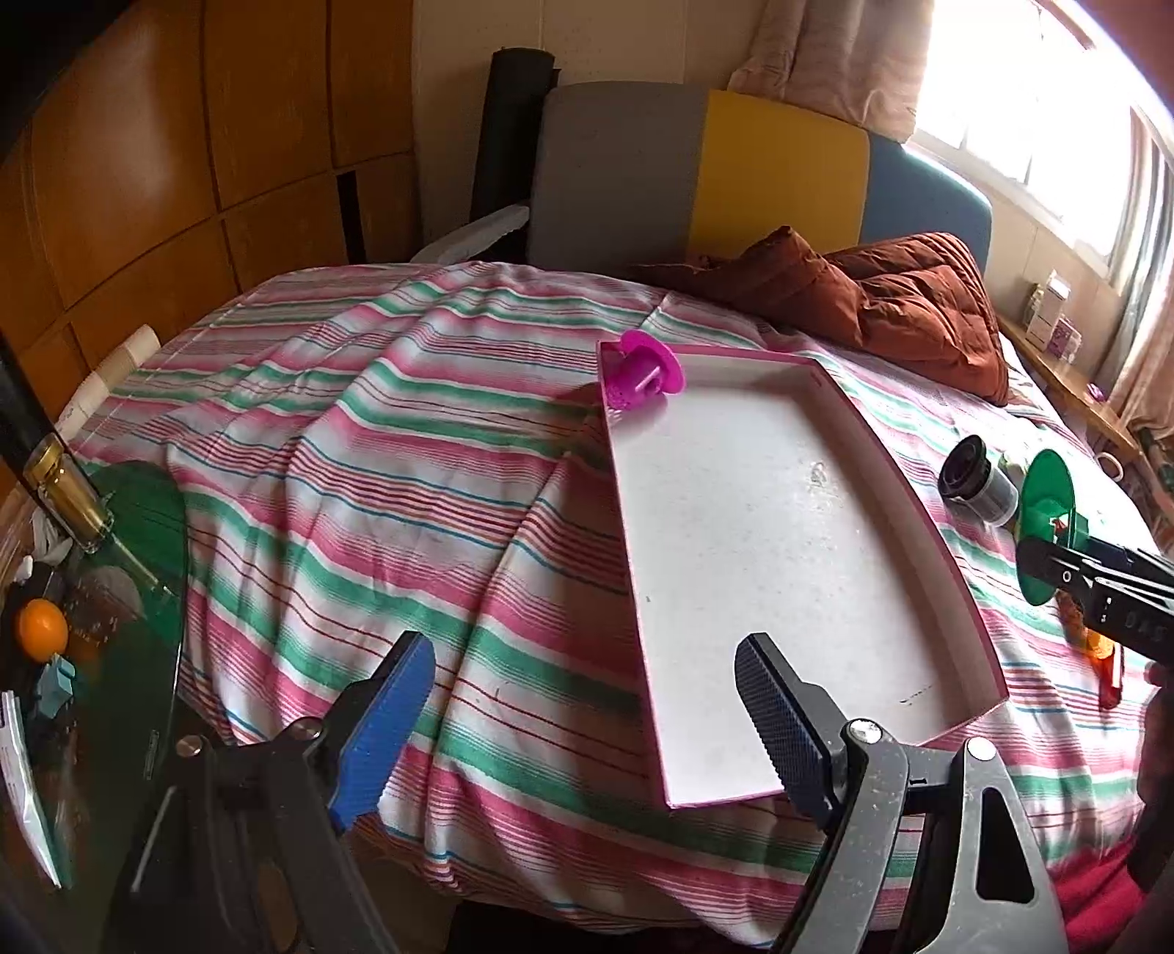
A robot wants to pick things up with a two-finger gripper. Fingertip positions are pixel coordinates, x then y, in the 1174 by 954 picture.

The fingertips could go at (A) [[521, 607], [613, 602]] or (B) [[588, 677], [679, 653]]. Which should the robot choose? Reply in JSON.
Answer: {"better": "B", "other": "finger_hits_object"}

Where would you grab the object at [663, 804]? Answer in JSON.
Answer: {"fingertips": [[594, 591], [652, 579]]}

